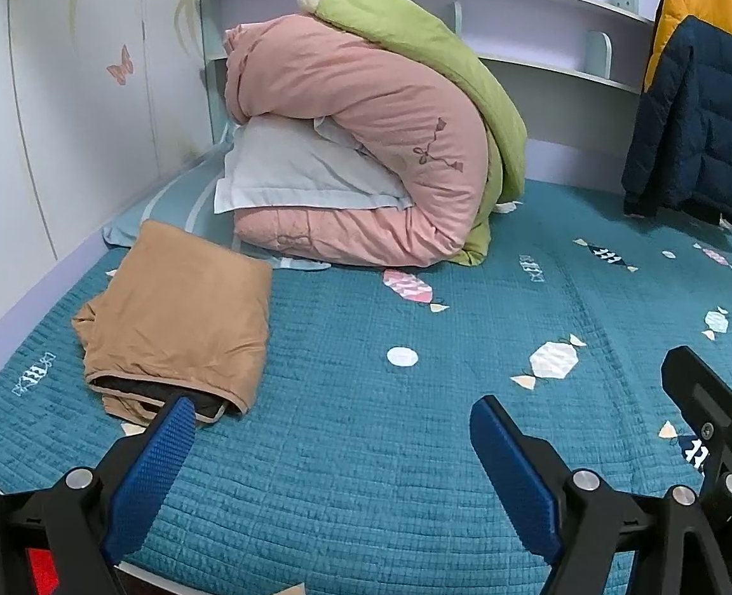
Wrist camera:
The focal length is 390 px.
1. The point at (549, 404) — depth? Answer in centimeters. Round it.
Roughly 47 centimeters from the viewpoint.
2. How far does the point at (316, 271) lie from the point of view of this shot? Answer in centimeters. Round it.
The point at (316, 271) sits about 70 centimeters away.
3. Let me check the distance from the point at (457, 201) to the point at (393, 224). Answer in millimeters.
I get 117 millimeters.
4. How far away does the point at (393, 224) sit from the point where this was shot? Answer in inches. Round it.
It's about 26 inches away.
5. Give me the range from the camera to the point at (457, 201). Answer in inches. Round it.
Close to 25 inches.
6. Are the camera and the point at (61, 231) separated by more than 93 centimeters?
Nope.
